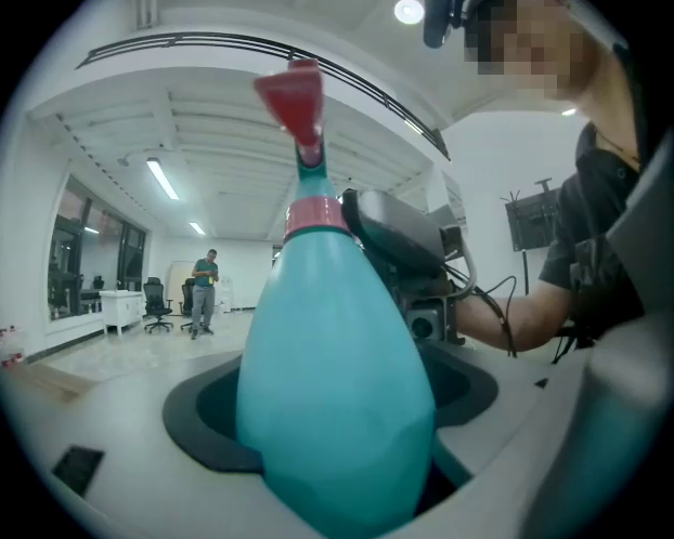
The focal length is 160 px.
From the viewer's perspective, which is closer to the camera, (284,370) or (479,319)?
(284,370)

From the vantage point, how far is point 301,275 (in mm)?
57

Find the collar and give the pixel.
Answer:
(313,217)

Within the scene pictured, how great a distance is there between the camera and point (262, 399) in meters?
0.038

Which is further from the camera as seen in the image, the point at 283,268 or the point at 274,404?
the point at 283,268

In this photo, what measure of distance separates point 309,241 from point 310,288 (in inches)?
0.84

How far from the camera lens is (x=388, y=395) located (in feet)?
0.127

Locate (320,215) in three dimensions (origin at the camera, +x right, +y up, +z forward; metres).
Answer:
(-0.008, 0.024, 0.071)

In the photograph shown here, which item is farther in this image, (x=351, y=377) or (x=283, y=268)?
(x=283, y=268)

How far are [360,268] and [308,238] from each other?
0.082 ft

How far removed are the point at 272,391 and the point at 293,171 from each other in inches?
93.36

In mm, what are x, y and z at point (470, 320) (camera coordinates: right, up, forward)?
(144, -56, 144)

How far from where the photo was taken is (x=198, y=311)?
2.135 m

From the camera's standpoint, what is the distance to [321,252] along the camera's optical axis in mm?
62

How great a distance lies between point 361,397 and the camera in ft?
0.123

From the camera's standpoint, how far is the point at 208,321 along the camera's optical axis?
2315 millimetres

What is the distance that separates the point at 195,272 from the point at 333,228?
3037 millimetres

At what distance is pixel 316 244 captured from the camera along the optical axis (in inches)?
2.54
